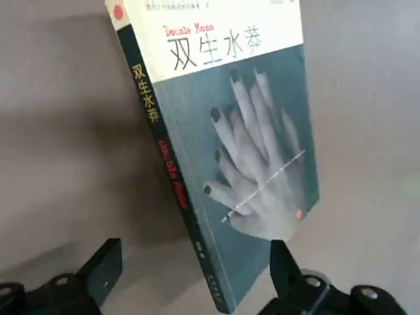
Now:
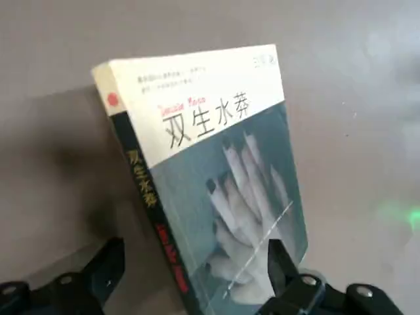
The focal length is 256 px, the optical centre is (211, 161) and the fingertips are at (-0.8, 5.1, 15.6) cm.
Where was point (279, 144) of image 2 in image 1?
[295, 90]
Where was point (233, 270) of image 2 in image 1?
[235, 199]
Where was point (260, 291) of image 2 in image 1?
[261, 227]
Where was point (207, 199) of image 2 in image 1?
[211, 126]
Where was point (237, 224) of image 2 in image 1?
[242, 158]
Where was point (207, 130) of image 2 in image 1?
[214, 60]
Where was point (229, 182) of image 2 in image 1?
[235, 115]
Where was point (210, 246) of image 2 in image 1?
[211, 171]
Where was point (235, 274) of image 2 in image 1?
[236, 204]
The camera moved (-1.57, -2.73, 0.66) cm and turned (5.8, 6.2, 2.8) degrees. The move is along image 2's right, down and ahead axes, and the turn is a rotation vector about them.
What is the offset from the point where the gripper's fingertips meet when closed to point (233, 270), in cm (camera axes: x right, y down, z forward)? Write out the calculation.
Match in image 1: (235, 199)
Lens distortion: small
With the camera's turn undone = (235, 199) rotated by (-5.8, -6.2, -2.8) degrees = (210, 225)
Parallax in y = 225 − 270 = -45 px
Pixels from centre = 225 − 161 = 64 px
Depth = (focal length × move down − pixels from centre × move ahead) / parallax = (256 × (-2.73) − 64 × 0.66) / (-45) = (-698.88 − 42.24) / (-45) = -741.12 / (-45) = 16.5 cm
Right of the camera = (x − centre x) × depth / focal length = (233 − 211) × 16.5 / 256 = 1.4 cm
Down from the camera = (y − centre y) × depth / focal length = (270 − 161) × 16.5 / 256 = 7.0 cm
Offset = (right, down, depth) − fingertips = (1.4, 7.0, 16.5) − (-0.8, 5.1, 15.6) = (2.2, 1.9, 0.9) cm
Between the fingers? no
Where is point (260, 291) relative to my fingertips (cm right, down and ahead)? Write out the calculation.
Match in image 1: (261, 227)
Lens distortion: small
With the camera's turn undone = (261, 227) rotated by (-5.8, -6.2, -2.8) degrees = (238, 252)
Parallax in y = 252 − 291 = -39 px
Pixels from centre = 252 − 161 = 91 px
Depth = (focal length × move down − pixels from centre × move ahead) / parallax = (256 × (-2.73) − 91 × 0.66) / (-39) = (-698.88 − 60.06) / (-39) = -758.94 / (-39) = 19.5 cm
Right of the camera ≈ 3.8 cm
Down from the camera ≈ 10.1 cm
Offset = (right, down, depth) − fingertips = (3.8, 10.1, 19.5) − (-0.8, 5.1, 15.6) = (4.6, 5.0, 3.9) cm
Between the fingers? no
